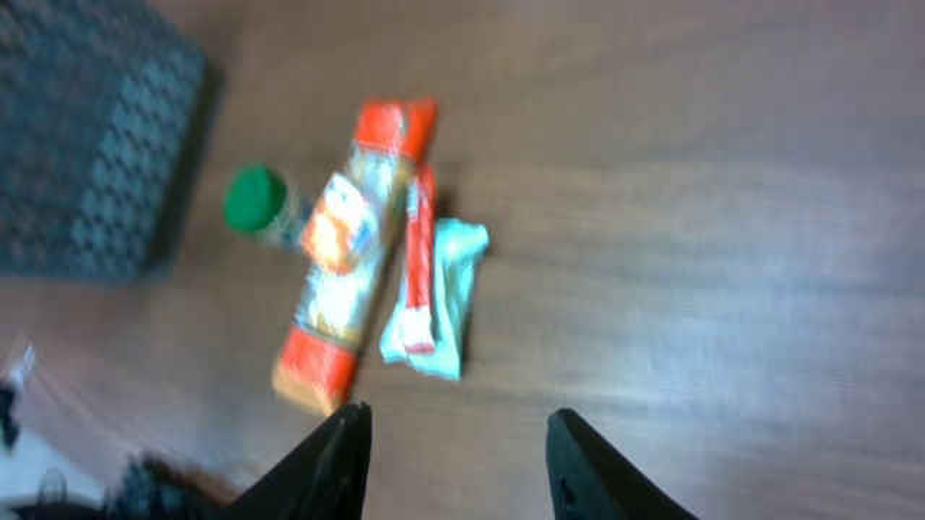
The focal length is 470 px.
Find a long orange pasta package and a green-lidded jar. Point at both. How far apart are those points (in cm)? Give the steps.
Long orange pasta package: pixel (349, 236), depth ≈ 40.8 cm
Green-lidded jar: pixel (268, 208), depth ≈ 43.4 cm
Offset in the image plane ≈ 8.6 cm
Depth offset = 43.4 - 40.8 = 2.6 cm
Total distance = sqrt(offset in the image plane^2 + depth offset^2) = sqrt(8.6^2 + 2.6^2) = 9.0 cm
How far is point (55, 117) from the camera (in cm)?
50.3
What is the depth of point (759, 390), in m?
0.283
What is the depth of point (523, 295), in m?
0.375
